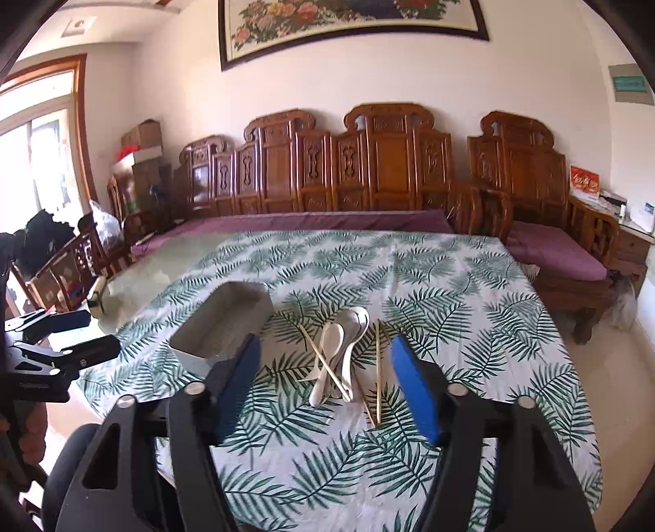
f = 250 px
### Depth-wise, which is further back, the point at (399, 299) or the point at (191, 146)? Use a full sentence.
As for the point at (399, 299) and the point at (191, 146), the farther away is the point at (191, 146).

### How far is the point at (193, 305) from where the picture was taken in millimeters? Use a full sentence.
Looking through the camera, the point at (193, 305) is about 542 mm away.

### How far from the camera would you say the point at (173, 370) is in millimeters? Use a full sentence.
The point at (173, 370) has a depth from the camera of 364 mm.

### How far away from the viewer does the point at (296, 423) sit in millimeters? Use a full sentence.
Measured from the camera, the point at (296, 423) is 280 mm away.

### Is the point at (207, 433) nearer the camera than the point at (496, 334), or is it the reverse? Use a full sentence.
Of the point at (207, 433) and the point at (496, 334), the lower depth value goes to the point at (207, 433).

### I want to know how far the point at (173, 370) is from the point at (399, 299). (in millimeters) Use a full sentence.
The point at (173, 370) and the point at (399, 299) are 448 mm apart.

